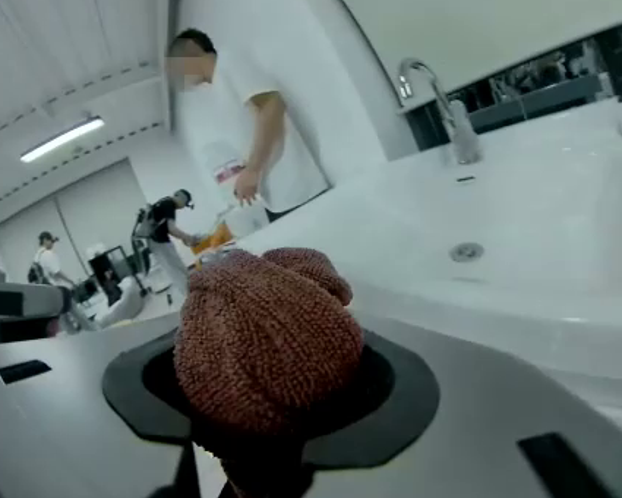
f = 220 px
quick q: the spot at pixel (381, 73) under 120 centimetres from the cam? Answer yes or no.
yes
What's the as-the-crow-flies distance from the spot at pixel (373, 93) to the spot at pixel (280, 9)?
They're about 51.0 centimetres apart.
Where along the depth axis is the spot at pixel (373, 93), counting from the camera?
Roughly 64.8 centimetres from the viewpoint.
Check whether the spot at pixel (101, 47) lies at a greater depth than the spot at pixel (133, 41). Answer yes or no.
no
